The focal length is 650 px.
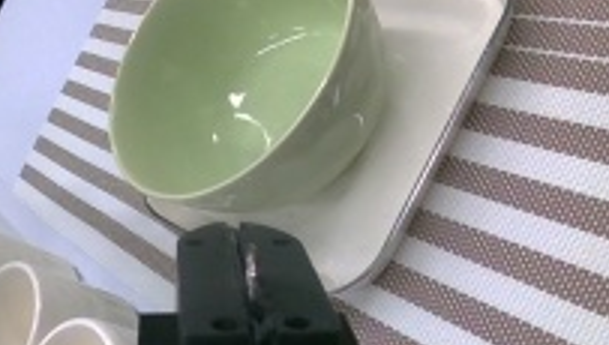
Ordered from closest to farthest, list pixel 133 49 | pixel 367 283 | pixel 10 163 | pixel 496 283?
1. pixel 496 283
2. pixel 367 283
3. pixel 133 49
4. pixel 10 163

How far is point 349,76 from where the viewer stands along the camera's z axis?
22.9 cm

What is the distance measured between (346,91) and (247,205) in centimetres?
5.7

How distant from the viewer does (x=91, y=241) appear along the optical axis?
0.367 meters

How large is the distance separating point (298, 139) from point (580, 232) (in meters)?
0.094

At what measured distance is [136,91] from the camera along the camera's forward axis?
292mm

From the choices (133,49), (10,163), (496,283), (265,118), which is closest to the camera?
(496,283)

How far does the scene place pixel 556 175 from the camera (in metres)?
0.238

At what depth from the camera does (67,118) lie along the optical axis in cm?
43.3

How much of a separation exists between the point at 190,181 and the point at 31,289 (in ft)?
0.300

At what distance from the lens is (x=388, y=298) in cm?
25.2

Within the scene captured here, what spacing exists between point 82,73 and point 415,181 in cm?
28.1

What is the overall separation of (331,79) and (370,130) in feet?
0.168

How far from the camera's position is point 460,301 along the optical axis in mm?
237

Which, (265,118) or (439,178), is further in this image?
(265,118)

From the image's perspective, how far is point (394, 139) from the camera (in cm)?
27.5

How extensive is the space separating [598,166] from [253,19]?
0.152 meters

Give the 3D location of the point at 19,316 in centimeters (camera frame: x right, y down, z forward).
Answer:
(-13.7, 6.9, 29.3)

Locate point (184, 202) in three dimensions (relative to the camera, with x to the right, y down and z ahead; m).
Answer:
(-0.044, 0.011, 0.238)

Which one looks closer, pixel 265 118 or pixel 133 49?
pixel 133 49

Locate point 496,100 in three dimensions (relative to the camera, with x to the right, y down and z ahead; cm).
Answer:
(6.9, -2.6, 26.2)

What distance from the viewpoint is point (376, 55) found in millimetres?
248
